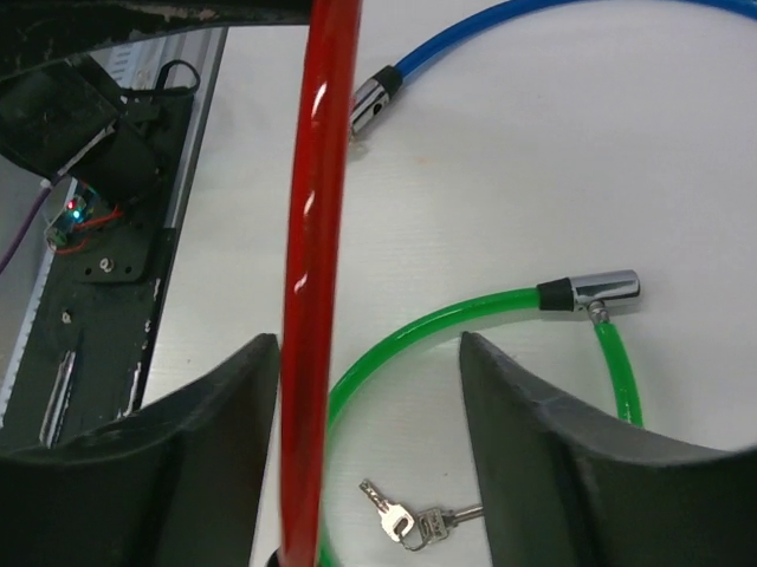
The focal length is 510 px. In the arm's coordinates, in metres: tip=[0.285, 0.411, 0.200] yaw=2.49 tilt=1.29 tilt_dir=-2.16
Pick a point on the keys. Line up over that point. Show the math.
Keys: pixel (406, 520)
Where the gripper would land: (369, 342)
Gap right in the picture: about -0.021 m (measured in the arm's xy plane; from this camera angle, the point appears right of the landing spot)
Gap up in the picture: about -0.055 m
Picture right, in the arm's axes = (cos(yaw), sin(yaw)) = (cos(2.49), sin(2.49)) = (-0.795, 0.606)
Picture up, in the arm's axes = (-sin(yaw), cos(yaw)) = (-0.606, -0.795)
Move = gap right * picture right + gap up * picture up = -0.021 * (-0.795, 0.606) + (-0.055) * (-0.606, -0.795) = (0.050, 0.031) m
Target = tip + move = (0.285, 0.411) + (0.050, 0.031) = (0.335, 0.442) m
Length of the move = sqrt(0.050^2 + 0.031^2) = 0.059 m
Lined up to begin with (within 0.02 m)? 0.059 >= 0.02, so no
